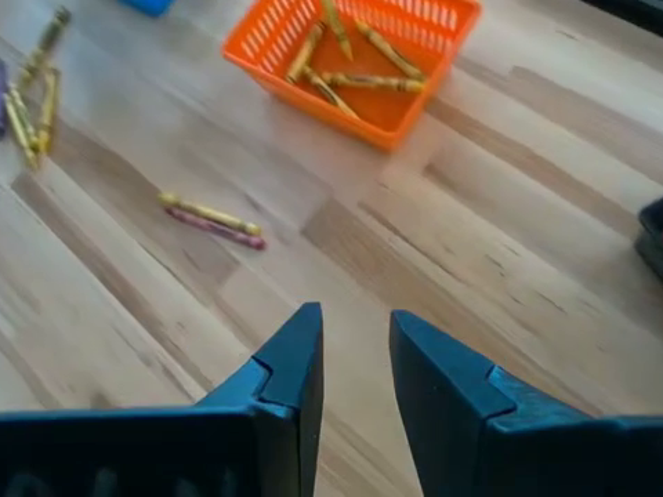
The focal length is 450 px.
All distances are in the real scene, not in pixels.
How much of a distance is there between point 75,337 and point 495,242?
33.0cm

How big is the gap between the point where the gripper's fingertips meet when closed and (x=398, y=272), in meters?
0.21

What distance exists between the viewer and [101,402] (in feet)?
1.10

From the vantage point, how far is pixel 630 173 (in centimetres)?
30.7

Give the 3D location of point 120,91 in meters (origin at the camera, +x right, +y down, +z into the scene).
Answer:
(-0.193, -0.144, 0.406)

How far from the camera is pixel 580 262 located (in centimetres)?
29.9

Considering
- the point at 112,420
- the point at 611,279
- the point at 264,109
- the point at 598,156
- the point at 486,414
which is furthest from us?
the point at 264,109

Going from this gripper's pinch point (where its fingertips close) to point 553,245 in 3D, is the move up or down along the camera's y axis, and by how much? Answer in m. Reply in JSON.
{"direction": "up", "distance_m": 0.021}

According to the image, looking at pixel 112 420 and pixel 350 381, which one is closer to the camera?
pixel 112 420

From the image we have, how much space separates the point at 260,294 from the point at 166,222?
0.10 metres

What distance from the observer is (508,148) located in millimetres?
327

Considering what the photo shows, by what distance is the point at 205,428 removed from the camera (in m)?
0.04

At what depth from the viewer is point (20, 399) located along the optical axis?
1.144ft

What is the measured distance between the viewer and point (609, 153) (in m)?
0.31

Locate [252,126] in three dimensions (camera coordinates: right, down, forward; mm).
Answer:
(-66, -102, 371)

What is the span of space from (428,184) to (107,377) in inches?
11.24

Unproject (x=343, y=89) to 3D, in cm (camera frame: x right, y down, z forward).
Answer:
(0.9, -12.8, 36.0)

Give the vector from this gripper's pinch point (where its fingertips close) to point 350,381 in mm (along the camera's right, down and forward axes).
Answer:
(4, 73, 198)

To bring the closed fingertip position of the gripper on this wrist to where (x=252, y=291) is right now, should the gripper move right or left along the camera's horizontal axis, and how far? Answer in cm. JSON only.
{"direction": "left", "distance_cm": 6.8}

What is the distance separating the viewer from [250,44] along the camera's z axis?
340 millimetres

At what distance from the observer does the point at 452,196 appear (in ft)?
1.07

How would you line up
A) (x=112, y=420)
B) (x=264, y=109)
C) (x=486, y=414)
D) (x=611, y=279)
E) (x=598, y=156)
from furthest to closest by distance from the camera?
(x=264, y=109) > (x=598, y=156) > (x=611, y=279) > (x=486, y=414) > (x=112, y=420)

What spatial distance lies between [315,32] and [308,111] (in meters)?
0.07

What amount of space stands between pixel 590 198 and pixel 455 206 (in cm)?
9.0

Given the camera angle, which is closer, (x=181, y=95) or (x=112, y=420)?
(x=112, y=420)

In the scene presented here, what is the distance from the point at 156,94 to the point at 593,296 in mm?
382
